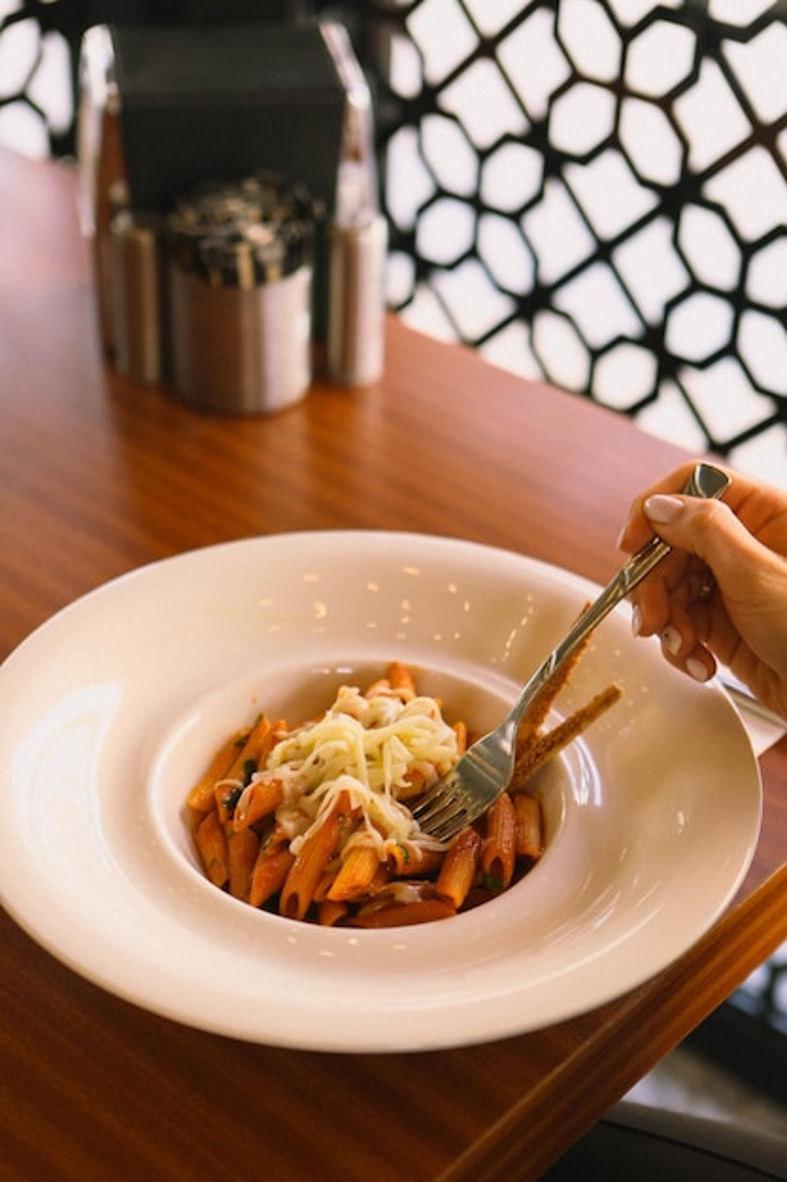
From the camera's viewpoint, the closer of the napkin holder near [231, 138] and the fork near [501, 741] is the fork.
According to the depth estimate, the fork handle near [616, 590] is 30.1in from the camera.
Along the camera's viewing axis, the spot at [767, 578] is 29.6in out.
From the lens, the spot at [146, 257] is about 39.9in away.
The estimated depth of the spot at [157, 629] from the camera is 32.0in.
